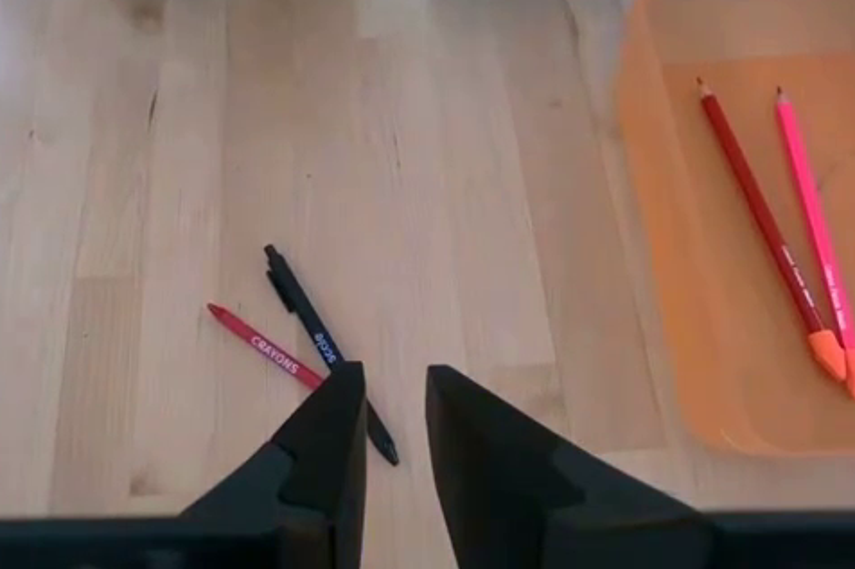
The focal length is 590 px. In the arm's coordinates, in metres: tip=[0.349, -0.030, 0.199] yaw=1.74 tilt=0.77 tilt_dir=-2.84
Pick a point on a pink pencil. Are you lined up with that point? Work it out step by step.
Pink pencil: pixel (809, 189)
Spot straight below the gripper: (418, 484)
Error right in the image ≈ 0.226 m
Error up in the image ≈ 0.154 m
Image right, in the arm's axes = (cos(yaw), sin(yaw)) = (cos(1.74), sin(1.74)) = (-0.168, 0.986)
Image up, in the arm's axes = (-sin(yaw), cos(yaw)) = (-0.986, -0.168)
Move = error right × image right + error up × image up = 0.226 × (-0.168, 0.986) + 0.154 × (-0.986, -0.168) = (-0.190, 0.197) m
Goal = tip + move = (0.349, -0.030) + (-0.190, 0.197) = (0.159, 0.167) m
Length of the move = √((-0.190)² + 0.197²) = 0.274 m
Lined up (within 0.02 m)? 0.274 ≥ 0.02, so no
